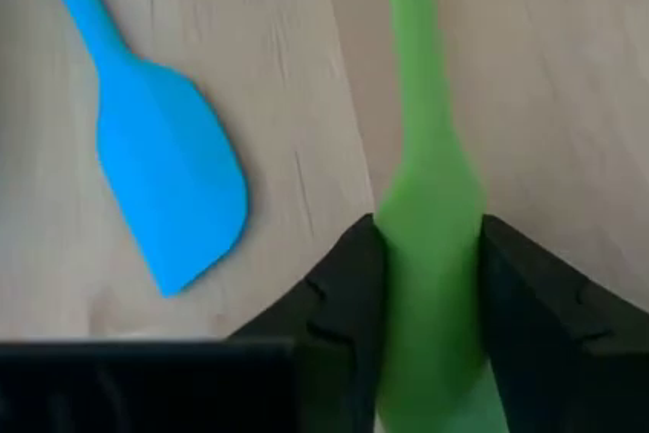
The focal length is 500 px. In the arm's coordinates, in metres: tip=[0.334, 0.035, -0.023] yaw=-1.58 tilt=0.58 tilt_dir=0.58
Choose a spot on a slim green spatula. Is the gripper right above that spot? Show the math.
Slim green spatula: at (438, 393)
Where the gripper would land: (434, 240)
Error right in the image ≈ 0.005 m
Error up in the image ≈ -0.027 m
Image right, in the arm's axes = (cos(yaw), sin(yaw)) = (cos(-1.58), sin(-1.58)) = (-0.009, -1.000)
Image up, in the arm's axes = (-sin(yaw), cos(yaw)) = (1.000, -0.009)
Move = error right × image right + error up × image up = 0.005 × (-0.009, -1.000) + (-0.027) × (1.000, -0.009) = (-0.027, -0.005) m
Goal = tip + move = (0.334, 0.035) + (-0.027, -0.005) = (0.307, 0.030) m
Length of the move = √((-0.027)² + (-0.005)²) = 0.027 m
Lined up (within 0.02 m)? 0.027 ≥ 0.02, so no
